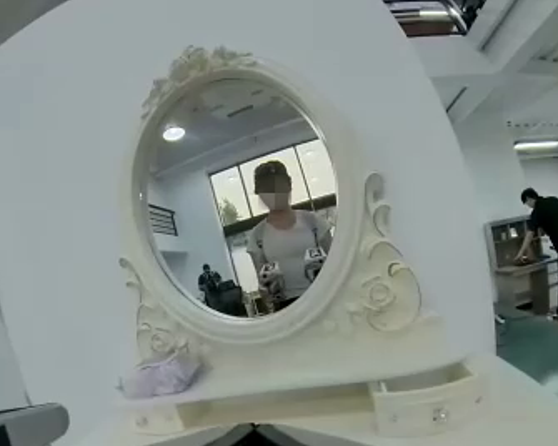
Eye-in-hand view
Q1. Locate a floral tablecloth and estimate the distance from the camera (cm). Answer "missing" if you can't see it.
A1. missing

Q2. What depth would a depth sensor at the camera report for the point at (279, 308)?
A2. 49.3 centimeters

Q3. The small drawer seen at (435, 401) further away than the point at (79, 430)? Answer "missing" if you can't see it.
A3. nope

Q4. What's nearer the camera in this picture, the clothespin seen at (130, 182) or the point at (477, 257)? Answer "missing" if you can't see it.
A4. missing

